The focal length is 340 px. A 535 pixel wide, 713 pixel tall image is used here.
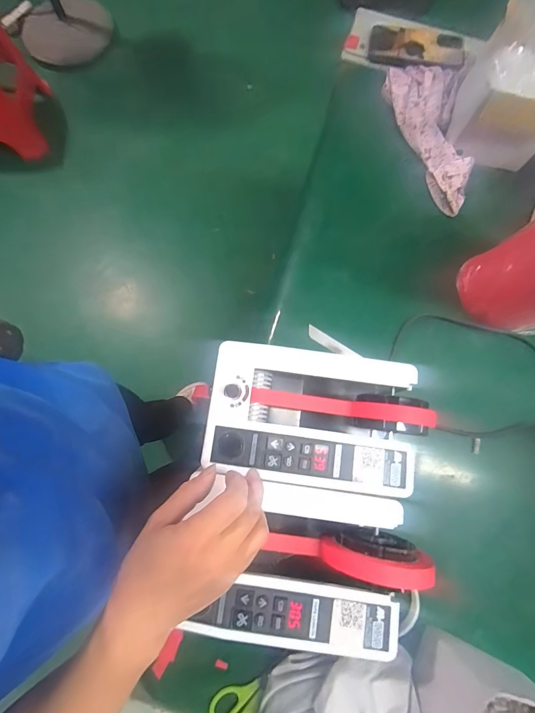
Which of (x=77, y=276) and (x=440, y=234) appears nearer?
(x=440, y=234)

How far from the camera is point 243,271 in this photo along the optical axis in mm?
1382

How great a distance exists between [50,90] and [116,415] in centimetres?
174.9

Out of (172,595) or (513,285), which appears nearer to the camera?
(172,595)

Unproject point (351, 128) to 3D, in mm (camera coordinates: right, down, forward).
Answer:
(146, -399, 596)

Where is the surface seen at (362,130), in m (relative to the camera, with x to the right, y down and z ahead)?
(0.164, -0.392, 0.592)

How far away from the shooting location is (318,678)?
0.38 meters

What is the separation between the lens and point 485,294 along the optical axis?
0.48 metres

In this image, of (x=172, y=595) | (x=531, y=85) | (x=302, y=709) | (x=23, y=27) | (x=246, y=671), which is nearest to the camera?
(x=172, y=595)

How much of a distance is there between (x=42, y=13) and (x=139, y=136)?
0.72 m

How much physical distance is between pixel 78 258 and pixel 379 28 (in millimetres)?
1253

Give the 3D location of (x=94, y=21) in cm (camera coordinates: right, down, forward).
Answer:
(-76.0, -146.6, 148.1)

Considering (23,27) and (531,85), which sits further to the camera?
(23,27)

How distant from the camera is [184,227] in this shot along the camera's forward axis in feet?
4.40

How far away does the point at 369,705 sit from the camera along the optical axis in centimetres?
36.5

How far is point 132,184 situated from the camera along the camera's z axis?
137.2 cm

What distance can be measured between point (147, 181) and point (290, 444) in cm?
139.2

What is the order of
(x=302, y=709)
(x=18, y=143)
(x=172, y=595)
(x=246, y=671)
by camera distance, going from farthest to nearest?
(x=18, y=143), (x=246, y=671), (x=302, y=709), (x=172, y=595)

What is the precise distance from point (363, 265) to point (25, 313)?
54.09 inches

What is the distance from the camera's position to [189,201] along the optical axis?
1.32m

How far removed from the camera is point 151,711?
39.2cm

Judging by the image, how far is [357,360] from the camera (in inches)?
14.07

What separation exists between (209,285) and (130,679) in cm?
129.6
